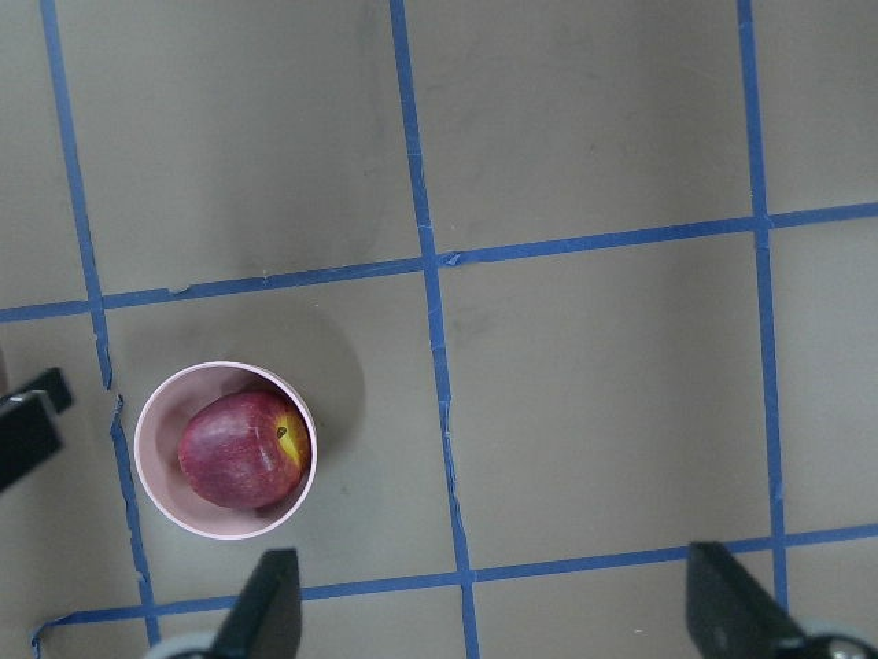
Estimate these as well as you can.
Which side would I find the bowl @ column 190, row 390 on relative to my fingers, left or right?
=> left
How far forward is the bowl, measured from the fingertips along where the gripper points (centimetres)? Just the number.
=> 28.1
